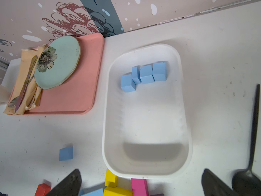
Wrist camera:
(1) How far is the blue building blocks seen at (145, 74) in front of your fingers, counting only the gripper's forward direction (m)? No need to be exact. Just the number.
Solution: 0.23
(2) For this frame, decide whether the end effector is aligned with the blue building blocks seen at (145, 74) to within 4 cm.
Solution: Yes.
